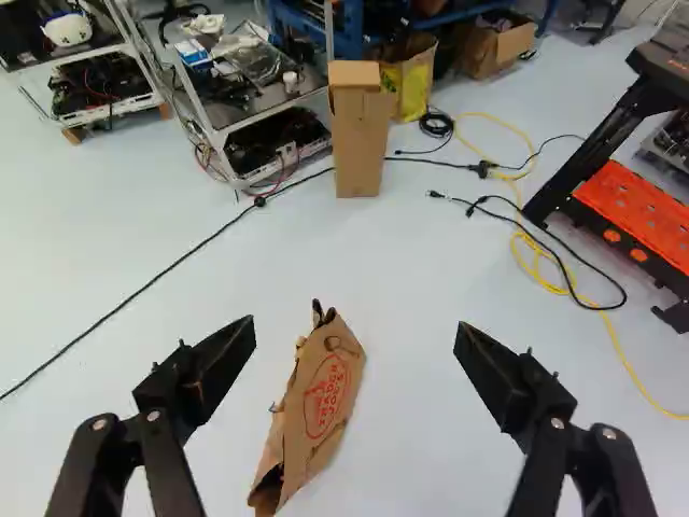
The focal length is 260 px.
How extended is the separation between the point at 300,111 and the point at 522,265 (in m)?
1.206

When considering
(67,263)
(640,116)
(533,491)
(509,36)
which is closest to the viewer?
(533,491)

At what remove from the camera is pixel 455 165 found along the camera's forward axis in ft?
4.247

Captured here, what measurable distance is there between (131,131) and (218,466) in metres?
1.669

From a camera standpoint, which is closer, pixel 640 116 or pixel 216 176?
pixel 640 116

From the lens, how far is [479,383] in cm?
14.8

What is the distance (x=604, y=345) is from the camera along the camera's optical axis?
0.867m

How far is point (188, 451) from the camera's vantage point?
0.699 meters

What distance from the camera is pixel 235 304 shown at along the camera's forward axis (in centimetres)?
90.6

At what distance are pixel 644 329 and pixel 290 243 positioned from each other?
1.363m

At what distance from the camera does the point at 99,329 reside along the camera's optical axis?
851mm

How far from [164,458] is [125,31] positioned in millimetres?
1688

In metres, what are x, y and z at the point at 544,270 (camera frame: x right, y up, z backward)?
(0.752, -0.001, -1.008)

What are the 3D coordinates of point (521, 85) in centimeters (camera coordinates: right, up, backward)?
(115.5, 127.7, -173.4)

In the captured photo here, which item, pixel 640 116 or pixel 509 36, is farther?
pixel 509 36

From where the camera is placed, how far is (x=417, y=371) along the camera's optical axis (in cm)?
81.4

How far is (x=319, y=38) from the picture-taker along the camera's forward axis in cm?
109.4

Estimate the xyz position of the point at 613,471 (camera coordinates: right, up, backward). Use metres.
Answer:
(0.090, -0.070, -0.084)

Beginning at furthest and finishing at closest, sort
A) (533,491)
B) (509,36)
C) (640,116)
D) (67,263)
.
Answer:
(509,36) > (67,263) > (640,116) > (533,491)

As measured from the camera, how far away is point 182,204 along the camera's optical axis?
1.120 m

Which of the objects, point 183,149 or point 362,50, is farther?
point 183,149

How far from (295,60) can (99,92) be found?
1047mm

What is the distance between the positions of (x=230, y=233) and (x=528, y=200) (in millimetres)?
1343
